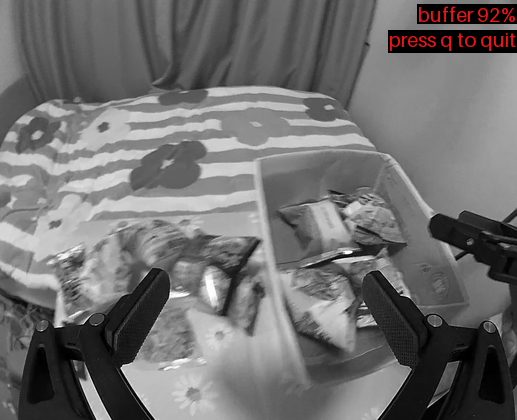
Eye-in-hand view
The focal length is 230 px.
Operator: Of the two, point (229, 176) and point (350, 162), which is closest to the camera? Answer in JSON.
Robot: {"estimate": "point (350, 162)"}
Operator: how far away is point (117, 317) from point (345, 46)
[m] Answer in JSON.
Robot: {"estimate_m": 1.47}
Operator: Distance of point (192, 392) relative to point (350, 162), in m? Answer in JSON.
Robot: {"estimate_m": 0.44}
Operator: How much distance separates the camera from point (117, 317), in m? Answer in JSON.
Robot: {"estimate_m": 0.07}
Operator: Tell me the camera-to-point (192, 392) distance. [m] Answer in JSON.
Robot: {"estimate_m": 0.23}
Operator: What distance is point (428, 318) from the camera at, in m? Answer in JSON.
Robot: {"estimate_m": 0.06}
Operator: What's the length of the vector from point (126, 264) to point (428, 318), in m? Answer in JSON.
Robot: {"estimate_m": 0.34}
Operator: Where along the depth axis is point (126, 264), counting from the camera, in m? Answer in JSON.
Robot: {"estimate_m": 0.28}
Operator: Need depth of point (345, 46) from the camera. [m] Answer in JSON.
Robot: {"estimate_m": 1.01}
